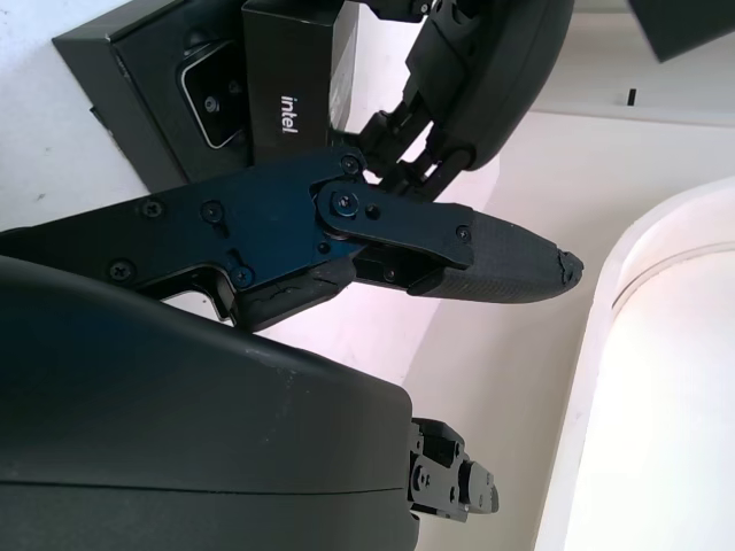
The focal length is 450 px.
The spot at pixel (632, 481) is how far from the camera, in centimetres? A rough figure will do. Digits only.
68
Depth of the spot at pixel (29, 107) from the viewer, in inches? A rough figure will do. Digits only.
8
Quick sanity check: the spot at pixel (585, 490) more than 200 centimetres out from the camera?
nope
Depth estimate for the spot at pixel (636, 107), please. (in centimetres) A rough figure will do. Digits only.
111
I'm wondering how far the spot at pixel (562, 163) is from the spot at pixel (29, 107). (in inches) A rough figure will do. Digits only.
42
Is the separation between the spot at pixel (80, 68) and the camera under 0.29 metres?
yep
